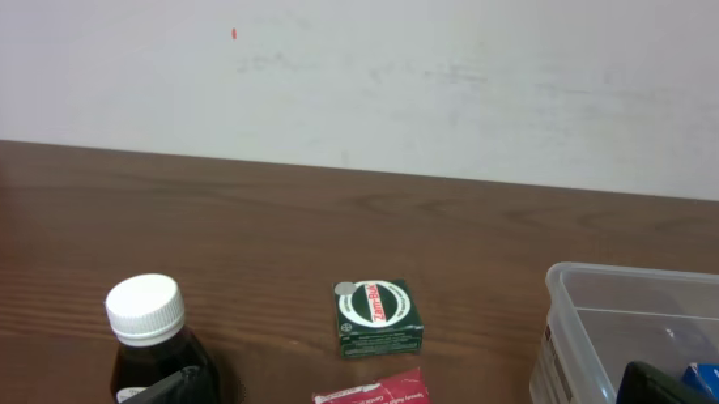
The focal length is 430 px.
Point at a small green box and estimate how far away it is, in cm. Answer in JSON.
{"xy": [379, 320], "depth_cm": 31.9}
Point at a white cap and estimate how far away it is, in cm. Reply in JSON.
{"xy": [144, 302], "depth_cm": 19.1}
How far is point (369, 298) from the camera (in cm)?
33.4
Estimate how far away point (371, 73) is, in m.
0.543
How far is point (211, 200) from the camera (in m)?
0.501
